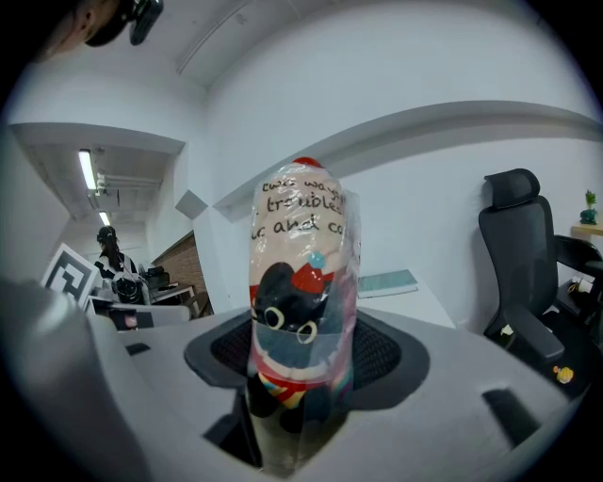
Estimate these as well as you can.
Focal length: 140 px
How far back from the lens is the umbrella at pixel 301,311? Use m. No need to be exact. 0.07
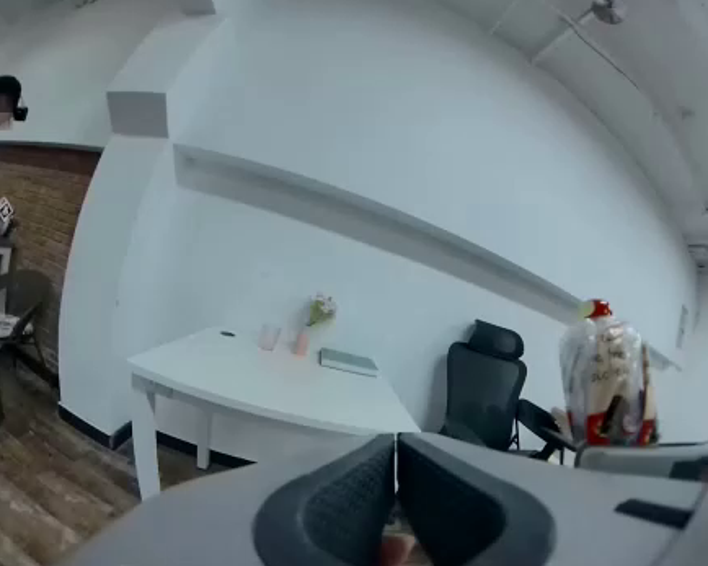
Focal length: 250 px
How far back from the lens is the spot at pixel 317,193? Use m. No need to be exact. 1.14
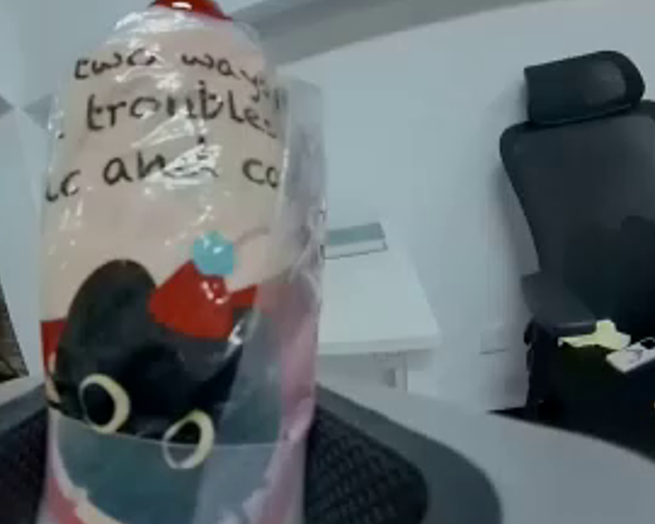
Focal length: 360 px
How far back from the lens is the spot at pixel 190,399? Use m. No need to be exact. 0.07
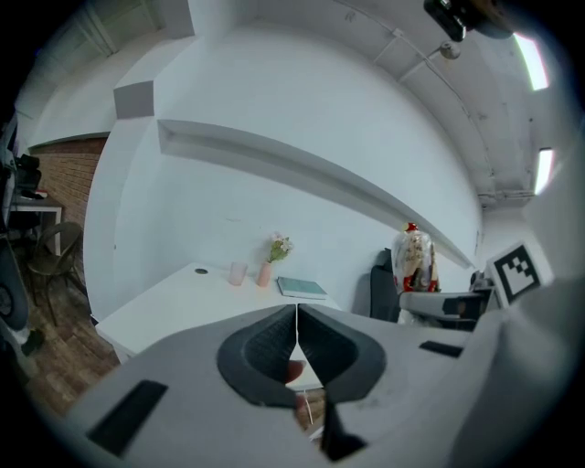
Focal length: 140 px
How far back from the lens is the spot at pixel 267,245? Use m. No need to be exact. 0.78
